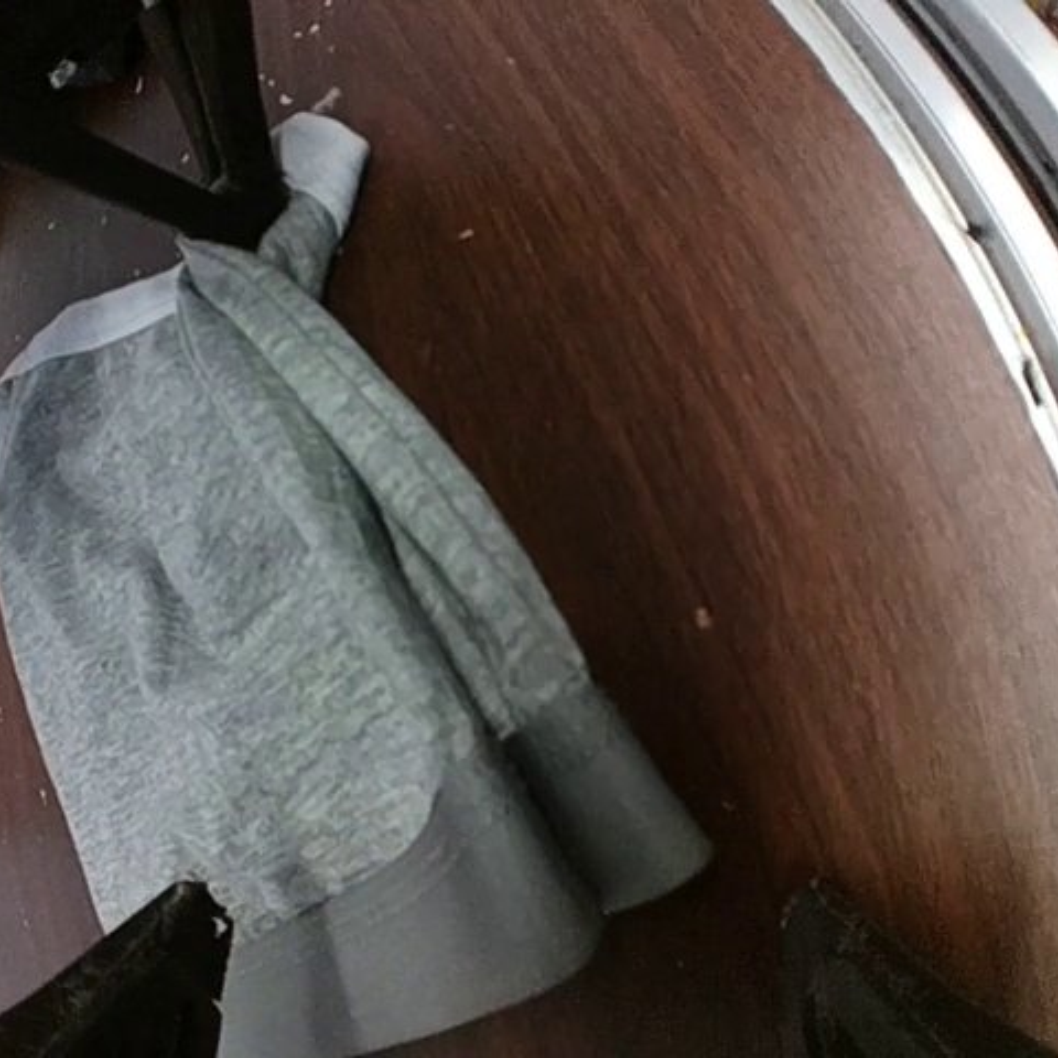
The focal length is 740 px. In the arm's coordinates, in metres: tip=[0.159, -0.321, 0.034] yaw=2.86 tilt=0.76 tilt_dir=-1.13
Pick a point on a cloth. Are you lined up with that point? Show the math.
Cloth: pixel (314, 699)
Going straight down, the gripper lands at: (548, 907)
Gap right in the image ~ -0.049 m
Gap up in the image ~ 0.030 m
Image right, in the arm's axes = (cos(yaw), sin(yaw)) = (cos(2.86), sin(2.86)) = (-0.961, 0.278)
Image up, in the arm's axes = (-sin(yaw), cos(yaw)) = (-0.278, -0.961)
Move = gap right * image right + gap up * image up = -0.049 * (-0.961, 0.278) + 0.030 * (-0.278, -0.961) = (0.039, -0.042) m
Target = tip + move = (0.159, -0.321) + (0.039, -0.042) = (0.198, -0.363) m
Length of the move = sqrt(0.039**2 + (-0.042)**2) = 0.057 m
Lined up (within 0.02 m)? 0.057 >= 0.02, so no
